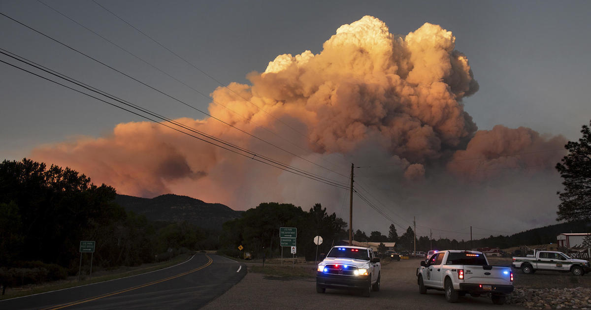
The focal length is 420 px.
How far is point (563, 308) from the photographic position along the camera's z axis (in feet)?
46.7

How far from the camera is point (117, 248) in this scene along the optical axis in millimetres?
69500

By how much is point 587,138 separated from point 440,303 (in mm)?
25661

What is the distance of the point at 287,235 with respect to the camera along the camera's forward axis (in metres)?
41.9

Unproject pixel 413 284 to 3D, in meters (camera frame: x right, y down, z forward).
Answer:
(6.97, 7.64, 25.05)

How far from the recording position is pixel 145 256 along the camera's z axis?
79938 mm

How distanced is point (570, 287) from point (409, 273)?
15.9 m

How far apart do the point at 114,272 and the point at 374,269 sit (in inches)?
1843

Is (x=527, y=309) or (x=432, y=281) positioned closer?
(x=527, y=309)

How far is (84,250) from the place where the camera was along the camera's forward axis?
36.2 metres

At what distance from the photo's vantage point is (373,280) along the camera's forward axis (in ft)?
57.1

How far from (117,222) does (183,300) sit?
217 ft

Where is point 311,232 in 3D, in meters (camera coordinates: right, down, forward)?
(2.41, 11.61, 63.84)

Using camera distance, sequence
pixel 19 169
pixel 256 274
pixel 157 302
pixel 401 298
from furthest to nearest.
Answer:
pixel 19 169, pixel 256 274, pixel 401 298, pixel 157 302

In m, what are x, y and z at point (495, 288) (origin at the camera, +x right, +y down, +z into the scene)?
(6.83, 4.57, 14.48)

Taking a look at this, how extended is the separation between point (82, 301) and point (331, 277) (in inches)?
340

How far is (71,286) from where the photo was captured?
21.1 meters

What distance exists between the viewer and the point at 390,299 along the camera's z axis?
51.4 ft

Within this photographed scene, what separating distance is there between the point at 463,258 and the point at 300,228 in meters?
59.6

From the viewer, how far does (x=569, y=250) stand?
57.1 m

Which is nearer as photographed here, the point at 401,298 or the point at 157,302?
the point at 157,302

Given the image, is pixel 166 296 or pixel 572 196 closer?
pixel 166 296

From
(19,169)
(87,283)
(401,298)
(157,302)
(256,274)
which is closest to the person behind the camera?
(157,302)
